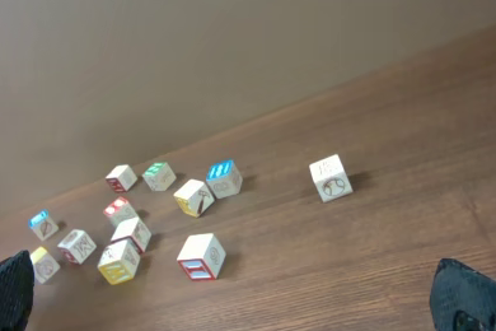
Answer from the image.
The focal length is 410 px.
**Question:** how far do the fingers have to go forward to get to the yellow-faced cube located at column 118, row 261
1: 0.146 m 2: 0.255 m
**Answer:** 2

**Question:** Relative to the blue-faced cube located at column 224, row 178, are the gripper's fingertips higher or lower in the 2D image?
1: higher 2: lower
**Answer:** 2

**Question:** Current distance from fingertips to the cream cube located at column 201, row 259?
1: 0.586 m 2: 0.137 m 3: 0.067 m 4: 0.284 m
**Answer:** 4

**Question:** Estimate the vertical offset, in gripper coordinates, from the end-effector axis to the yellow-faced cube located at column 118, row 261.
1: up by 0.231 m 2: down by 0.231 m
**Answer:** 2

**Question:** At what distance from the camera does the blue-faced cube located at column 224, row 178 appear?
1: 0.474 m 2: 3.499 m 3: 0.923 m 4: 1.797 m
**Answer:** 1

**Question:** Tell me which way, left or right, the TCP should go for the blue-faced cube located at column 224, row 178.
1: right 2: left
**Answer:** 2

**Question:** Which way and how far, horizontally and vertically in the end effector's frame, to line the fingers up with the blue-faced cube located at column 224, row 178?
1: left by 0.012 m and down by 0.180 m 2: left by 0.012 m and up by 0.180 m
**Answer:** 1

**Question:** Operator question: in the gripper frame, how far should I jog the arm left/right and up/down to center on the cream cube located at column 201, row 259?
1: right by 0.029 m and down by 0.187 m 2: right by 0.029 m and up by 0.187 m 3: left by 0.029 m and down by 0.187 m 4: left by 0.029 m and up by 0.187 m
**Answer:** 3

